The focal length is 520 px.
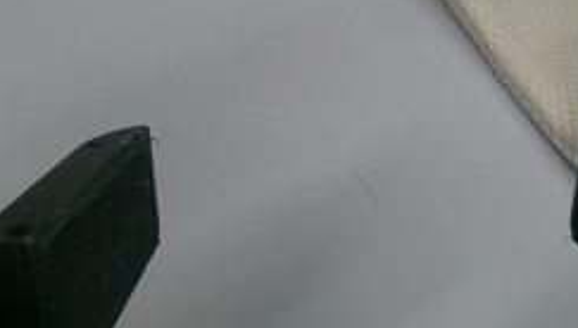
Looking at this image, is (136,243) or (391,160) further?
(391,160)

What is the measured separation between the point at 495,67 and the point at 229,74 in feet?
0.323

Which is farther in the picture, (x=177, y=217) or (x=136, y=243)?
(x=177, y=217)

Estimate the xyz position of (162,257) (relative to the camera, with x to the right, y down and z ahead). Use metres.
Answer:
(-0.036, 0.027, 0.153)

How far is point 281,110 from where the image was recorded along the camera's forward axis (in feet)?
0.582

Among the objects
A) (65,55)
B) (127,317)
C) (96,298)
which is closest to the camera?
(96,298)

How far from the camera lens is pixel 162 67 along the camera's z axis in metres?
0.184

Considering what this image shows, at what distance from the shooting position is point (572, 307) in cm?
14.9

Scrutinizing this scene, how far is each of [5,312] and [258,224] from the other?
9.5cm

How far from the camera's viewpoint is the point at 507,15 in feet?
0.636

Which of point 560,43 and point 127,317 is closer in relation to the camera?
point 127,317

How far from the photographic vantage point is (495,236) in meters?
0.158

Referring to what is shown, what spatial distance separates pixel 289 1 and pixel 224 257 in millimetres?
105

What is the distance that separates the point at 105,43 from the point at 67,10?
2.4cm

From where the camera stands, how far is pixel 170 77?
183 millimetres

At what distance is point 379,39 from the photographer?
0.193 metres

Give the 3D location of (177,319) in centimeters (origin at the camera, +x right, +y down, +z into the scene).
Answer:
(-3.0, 4.2, 14.5)

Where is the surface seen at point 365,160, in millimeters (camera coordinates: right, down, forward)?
(25, -1, 169)

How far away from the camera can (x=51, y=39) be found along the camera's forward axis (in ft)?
0.622

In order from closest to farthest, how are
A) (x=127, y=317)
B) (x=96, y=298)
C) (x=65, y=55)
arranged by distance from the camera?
(x=96, y=298) → (x=127, y=317) → (x=65, y=55)

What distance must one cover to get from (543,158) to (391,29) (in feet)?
0.239

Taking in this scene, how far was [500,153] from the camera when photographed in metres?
0.172

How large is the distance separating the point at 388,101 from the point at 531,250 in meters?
0.067
